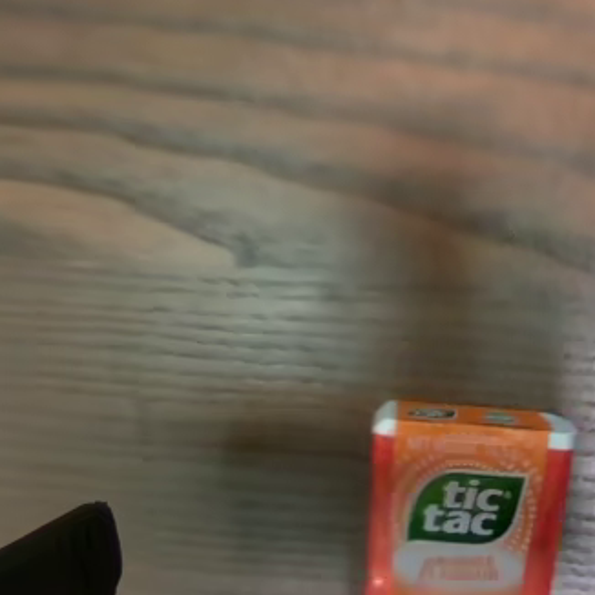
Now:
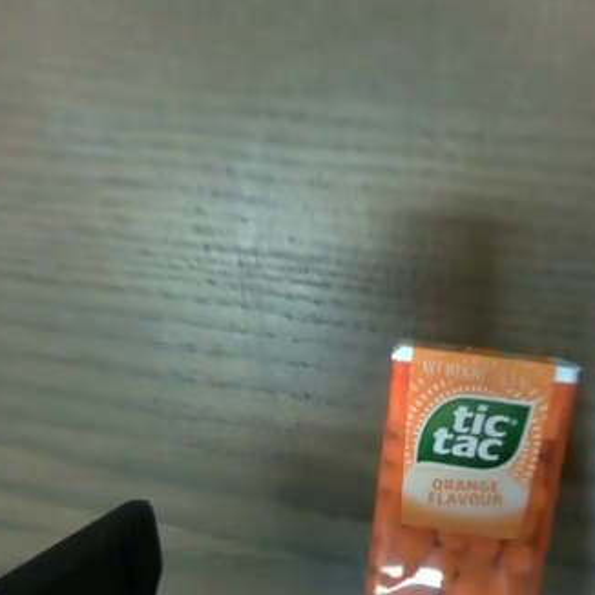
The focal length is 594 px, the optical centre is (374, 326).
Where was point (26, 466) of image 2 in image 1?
out of view
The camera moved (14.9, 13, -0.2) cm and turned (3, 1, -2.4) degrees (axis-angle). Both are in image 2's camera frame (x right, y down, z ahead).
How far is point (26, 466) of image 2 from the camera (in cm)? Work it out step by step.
Same point in image 1: out of view, so can't triangulate
Estimated depth ≈ 13.6 cm
